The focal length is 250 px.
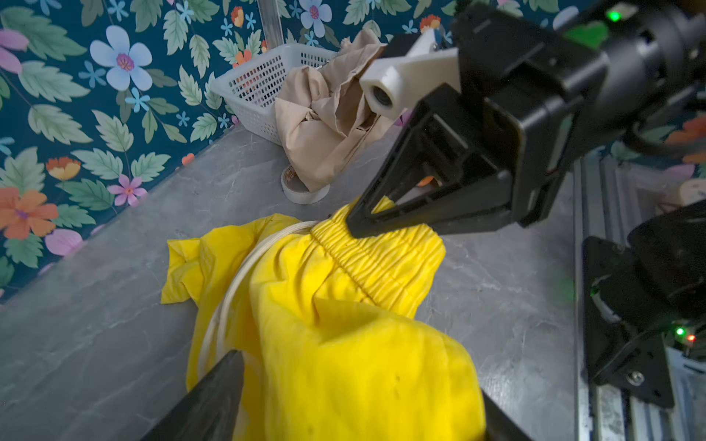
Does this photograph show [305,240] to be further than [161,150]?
No

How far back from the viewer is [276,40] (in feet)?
2.114

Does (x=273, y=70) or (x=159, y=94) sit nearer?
(x=159, y=94)

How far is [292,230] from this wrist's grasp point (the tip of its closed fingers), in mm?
86

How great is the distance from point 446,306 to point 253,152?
1.548 ft

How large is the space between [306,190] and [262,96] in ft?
1.041

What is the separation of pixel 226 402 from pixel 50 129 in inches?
20.69

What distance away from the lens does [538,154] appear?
0.306 ft

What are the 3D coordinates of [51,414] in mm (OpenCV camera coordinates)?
(-329, 205, 281)

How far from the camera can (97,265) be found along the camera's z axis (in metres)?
0.394

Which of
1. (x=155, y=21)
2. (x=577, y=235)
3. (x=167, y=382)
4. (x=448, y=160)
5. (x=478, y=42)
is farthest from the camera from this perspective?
(x=155, y=21)

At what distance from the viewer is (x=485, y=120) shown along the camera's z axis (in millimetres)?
98

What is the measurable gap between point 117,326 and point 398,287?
1.338ft

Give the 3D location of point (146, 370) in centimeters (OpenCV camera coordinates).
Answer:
(-23.7, 17.0, 30.3)

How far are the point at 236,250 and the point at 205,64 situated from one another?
17.82 inches

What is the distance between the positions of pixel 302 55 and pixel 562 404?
0.755 metres

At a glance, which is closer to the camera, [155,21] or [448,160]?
[448,160]

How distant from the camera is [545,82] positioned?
3.23 inches

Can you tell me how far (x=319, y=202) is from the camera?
45.2 centimetres

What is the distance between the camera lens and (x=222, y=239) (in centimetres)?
30.8

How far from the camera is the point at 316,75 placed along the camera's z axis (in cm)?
44.5

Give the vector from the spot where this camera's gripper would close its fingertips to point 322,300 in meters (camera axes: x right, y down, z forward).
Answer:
(-0.007, -0.016, 0.025)

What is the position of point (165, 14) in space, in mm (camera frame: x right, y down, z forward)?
(-311, -353, 445)

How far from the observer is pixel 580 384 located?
0.903 feet

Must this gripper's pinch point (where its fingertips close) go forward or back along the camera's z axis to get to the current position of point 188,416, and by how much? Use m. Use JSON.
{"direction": "back", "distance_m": 0.034}

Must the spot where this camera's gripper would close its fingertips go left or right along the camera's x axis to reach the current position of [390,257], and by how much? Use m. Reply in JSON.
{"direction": "right", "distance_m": 0.028}

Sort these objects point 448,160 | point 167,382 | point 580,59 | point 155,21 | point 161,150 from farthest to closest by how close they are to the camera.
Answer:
point 161,150
point 155,21
point 167,382
point 448,160
point 580,59
